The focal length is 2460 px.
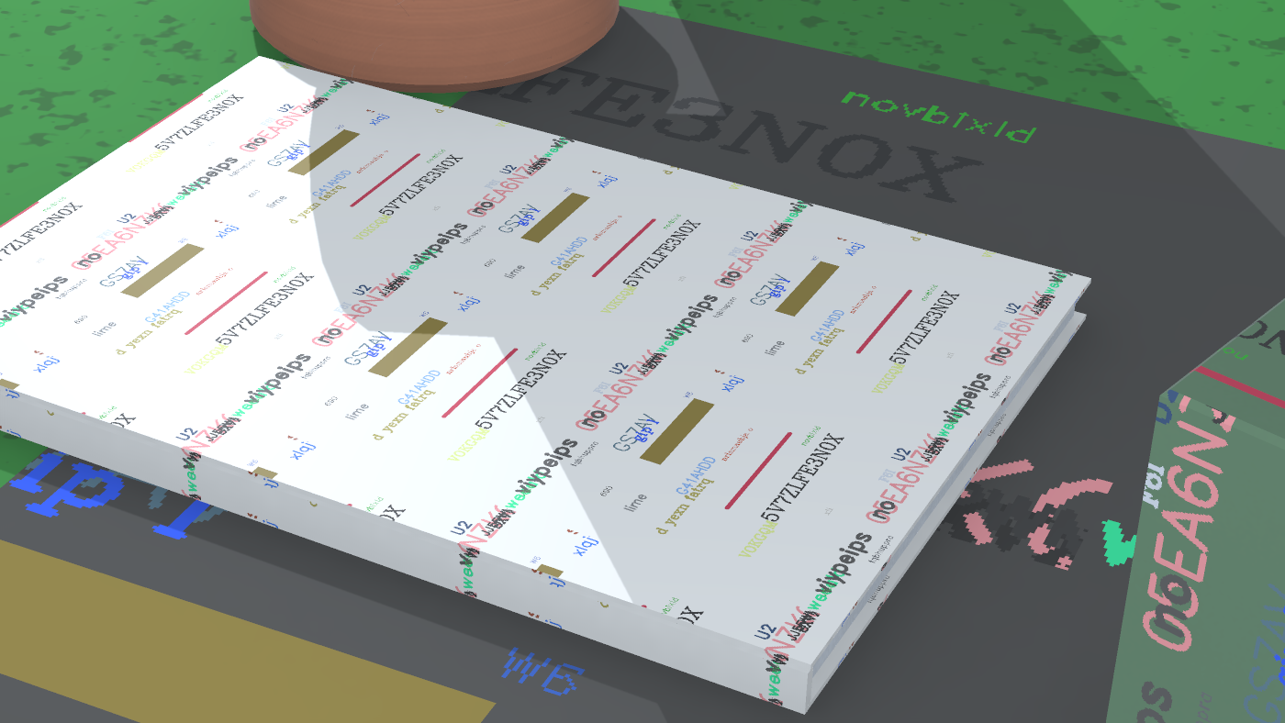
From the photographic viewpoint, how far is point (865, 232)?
18.82 inches

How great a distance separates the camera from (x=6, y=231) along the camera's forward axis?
471 millimetres

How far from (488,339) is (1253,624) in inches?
7.42

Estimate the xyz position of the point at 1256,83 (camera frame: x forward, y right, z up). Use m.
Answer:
(0.558, 0.139, 0.063)

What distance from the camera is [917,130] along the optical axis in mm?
534

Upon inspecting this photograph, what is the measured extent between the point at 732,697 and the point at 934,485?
0.185 ft

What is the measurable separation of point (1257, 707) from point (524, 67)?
0.29 metres

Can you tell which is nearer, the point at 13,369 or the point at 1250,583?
the point at 1250,583

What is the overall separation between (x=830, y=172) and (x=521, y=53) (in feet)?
0.25

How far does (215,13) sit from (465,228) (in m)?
0.13

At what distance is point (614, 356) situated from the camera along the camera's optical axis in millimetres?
439

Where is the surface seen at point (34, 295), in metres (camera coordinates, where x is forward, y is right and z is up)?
(0.451, -0.112, 0.012)

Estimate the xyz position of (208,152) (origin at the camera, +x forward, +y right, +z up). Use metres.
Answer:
(0.499, -0.088, 0.042)

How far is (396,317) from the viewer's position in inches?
17.64

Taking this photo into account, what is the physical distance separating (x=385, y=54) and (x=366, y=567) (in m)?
0.17

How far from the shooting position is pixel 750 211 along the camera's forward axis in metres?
0.48

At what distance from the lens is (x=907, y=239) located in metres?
0.48

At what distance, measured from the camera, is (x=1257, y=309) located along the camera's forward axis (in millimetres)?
475

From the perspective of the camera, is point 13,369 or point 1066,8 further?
point 1066,8

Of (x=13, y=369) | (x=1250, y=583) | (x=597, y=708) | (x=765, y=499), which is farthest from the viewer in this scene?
(x=13, y=369)

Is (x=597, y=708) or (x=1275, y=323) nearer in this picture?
(x=1275, y=323)

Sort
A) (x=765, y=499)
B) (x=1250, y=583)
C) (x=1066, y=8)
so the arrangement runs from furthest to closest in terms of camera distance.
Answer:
1. (x=1066, y=8)
2. (x=765, y=499)
3. (x=1250, y=583)

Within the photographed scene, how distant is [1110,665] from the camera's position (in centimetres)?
38.4
